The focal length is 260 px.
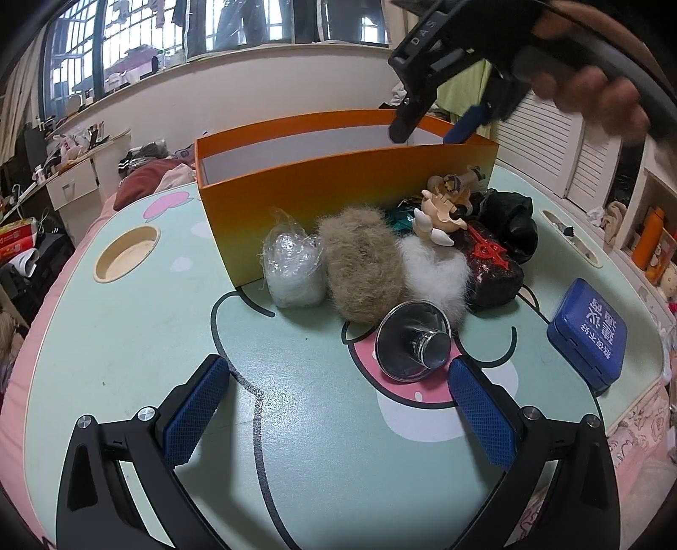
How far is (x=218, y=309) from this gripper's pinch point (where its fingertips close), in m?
0.072

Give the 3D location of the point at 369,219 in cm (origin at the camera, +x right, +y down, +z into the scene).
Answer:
(1.6, -3.1, 12.4)

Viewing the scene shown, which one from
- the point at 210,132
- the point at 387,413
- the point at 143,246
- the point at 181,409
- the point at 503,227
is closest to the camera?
the point at 181,409

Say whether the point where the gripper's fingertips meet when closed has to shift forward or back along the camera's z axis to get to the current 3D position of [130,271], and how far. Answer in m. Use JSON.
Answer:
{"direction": "forward", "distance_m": 0.033}

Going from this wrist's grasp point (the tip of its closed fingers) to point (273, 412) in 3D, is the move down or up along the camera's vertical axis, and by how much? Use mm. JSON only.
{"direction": "down", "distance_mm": 21}

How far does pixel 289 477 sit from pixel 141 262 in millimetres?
193

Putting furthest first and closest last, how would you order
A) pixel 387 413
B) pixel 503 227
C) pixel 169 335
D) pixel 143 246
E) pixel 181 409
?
pixel 143 246
pixel 503 227
pixel 169 335
pixel 387 413
pixel 181 409

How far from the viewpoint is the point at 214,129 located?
1128mm

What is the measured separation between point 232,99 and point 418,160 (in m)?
1.407

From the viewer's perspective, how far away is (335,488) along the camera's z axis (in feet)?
0.255

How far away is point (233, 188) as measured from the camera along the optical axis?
0.347 feet

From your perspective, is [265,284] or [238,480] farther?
[265,284]

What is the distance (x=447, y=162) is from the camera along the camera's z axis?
15.7 centimetres

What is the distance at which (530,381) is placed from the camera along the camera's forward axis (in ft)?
0.339

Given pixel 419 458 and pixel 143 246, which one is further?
pixel 143 246

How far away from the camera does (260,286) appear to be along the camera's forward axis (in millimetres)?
153

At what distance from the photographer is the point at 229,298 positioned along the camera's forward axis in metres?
0.146

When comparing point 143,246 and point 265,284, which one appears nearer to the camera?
point 265,284

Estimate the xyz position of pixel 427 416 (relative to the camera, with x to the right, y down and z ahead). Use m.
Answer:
(0.039, 0.058, 0.098)

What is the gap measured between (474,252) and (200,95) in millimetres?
1513

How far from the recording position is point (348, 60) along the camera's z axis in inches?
40.28

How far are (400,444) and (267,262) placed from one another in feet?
0.340

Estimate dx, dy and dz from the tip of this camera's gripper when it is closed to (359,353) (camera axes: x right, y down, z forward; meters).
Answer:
(0.011, -0.001, -0.008)

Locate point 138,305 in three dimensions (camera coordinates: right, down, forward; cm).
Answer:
(-13.5, 1.5, 14.0)

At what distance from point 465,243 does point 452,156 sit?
0.223 feet

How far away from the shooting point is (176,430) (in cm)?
6.0
